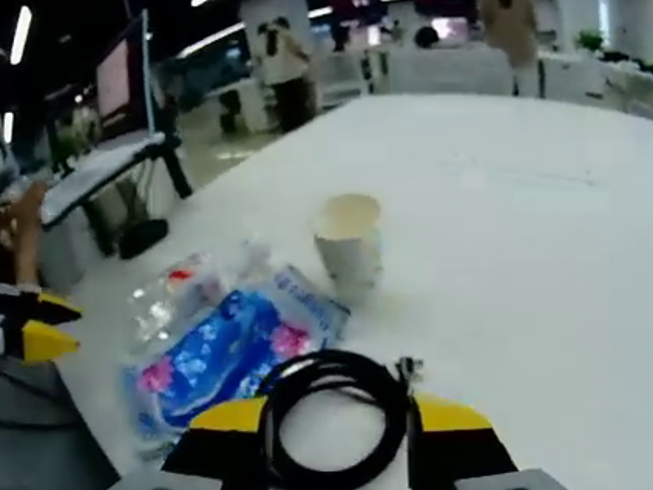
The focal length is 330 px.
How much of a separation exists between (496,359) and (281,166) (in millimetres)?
544

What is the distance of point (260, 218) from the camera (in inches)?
18.39

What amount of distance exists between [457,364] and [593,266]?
185mm

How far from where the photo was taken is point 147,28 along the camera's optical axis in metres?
0.41

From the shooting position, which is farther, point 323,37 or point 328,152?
point 323,37

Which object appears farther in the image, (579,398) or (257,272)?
(257,272)

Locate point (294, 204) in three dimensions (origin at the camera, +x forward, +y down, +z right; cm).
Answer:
(48.0, -5.9, -4.8)

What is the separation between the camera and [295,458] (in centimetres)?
18.1

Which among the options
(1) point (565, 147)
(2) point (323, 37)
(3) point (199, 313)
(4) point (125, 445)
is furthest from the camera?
(2) point (323, 37)

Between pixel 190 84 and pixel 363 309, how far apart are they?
4.83m

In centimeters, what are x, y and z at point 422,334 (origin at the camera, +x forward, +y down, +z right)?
(24.4, 7.0, 7.6)

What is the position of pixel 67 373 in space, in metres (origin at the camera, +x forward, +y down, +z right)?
(0.279, 0.151, -0.313)

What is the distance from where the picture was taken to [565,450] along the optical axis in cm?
13.3

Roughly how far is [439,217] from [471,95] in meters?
0.77

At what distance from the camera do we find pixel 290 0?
3238mm

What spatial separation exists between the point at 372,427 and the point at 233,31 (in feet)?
15.63

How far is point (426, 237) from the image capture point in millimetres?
347

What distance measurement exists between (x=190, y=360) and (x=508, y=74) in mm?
1179

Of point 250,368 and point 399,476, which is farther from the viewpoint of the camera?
point 250,368

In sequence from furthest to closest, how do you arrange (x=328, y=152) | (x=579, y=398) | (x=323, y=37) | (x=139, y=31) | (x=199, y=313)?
1. (x=323, y=37)
2. (x=328, y=152)
3. (x=139, y=31)
4. (x=199, y=313)
5. (x=579, y=398)

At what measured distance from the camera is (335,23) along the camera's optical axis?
10.047 ft

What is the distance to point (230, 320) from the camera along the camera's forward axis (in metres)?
0.27

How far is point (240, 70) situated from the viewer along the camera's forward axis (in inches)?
154.54
